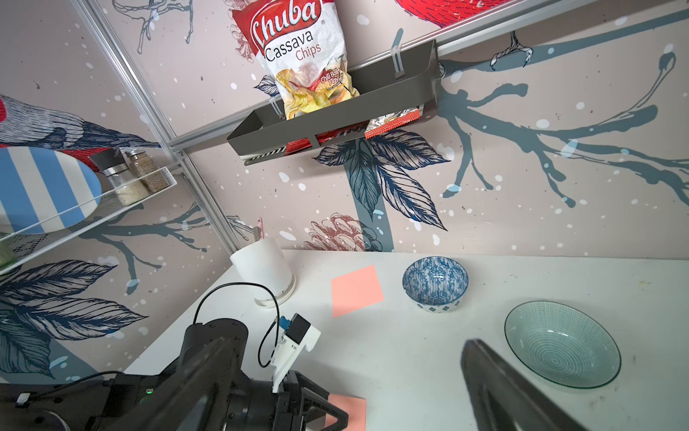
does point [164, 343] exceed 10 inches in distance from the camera Yes.
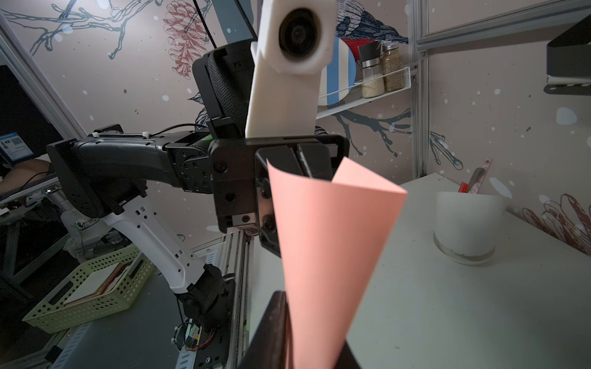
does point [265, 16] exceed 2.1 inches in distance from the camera Yes.
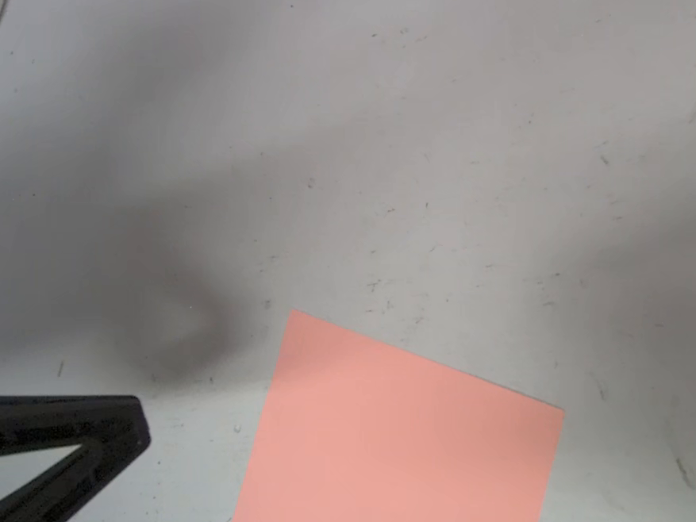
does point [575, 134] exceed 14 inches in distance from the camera No.
